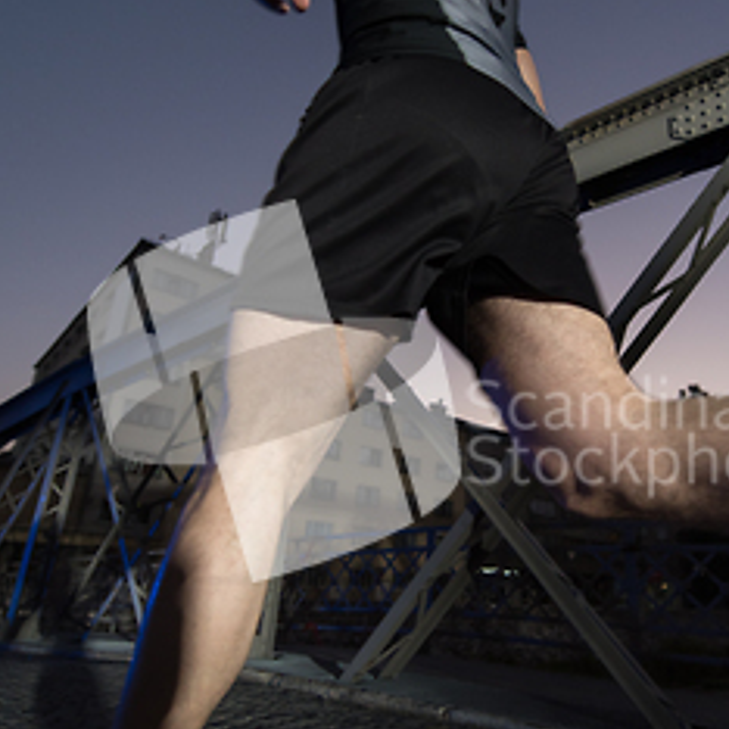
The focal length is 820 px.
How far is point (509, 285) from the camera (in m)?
1.031
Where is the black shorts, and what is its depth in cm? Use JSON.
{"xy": [428, 197], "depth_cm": 90.9}
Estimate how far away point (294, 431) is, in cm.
88.4
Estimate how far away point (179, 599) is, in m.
0.814
